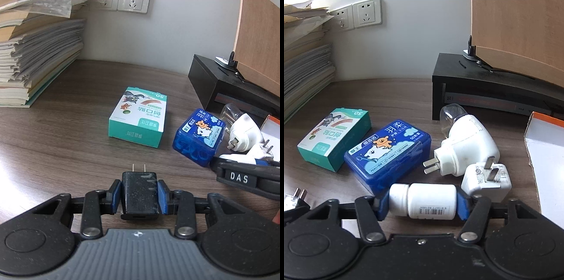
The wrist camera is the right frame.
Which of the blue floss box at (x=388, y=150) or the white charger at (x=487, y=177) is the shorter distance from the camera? white charger
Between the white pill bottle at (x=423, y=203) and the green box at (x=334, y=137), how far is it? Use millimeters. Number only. 141
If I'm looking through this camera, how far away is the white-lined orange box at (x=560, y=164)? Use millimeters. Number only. 181
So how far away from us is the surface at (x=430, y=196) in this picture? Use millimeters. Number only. 119
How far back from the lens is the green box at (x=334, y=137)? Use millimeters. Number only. 183
